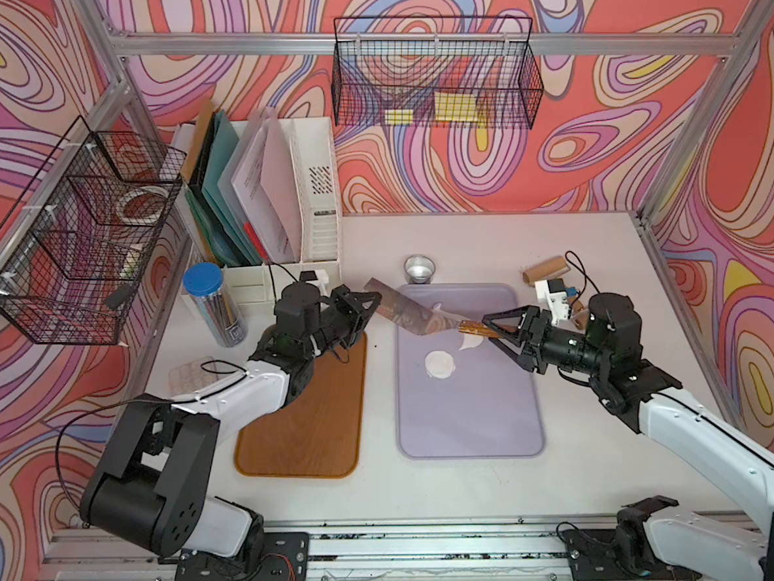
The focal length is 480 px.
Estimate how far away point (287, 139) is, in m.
1.077
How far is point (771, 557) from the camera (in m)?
0.432
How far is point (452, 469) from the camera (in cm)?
84.1
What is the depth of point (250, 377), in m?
0.599
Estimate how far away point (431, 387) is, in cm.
92.7
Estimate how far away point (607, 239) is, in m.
1.191
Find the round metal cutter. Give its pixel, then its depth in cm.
(418, 267), 111.3 cm
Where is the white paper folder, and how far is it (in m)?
(264, 184), 0.859 m
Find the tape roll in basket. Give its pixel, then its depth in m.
(122, 205), 0.878 m
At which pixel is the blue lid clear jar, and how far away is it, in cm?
(218, 308), 89.3 cm
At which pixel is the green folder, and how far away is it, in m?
(235, 248), 0.974 m
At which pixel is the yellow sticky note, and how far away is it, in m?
(448, 106), 0.917 m
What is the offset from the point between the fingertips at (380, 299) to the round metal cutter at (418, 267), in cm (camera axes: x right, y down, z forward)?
8.1, -5.4, 24.0
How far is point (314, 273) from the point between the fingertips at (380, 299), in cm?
12.6
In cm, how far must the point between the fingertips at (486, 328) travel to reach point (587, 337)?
16.7
